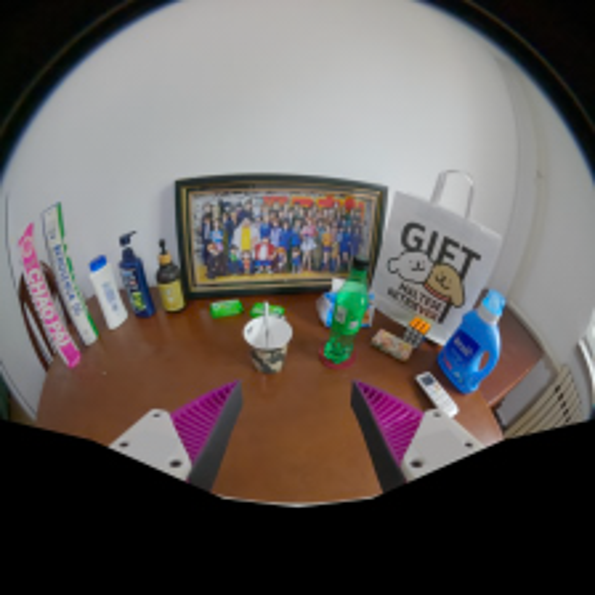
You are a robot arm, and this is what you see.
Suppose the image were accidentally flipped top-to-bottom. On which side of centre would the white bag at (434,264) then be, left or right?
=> right
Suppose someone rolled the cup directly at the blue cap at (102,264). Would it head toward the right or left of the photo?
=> left
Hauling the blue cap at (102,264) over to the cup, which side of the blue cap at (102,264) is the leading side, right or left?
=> right
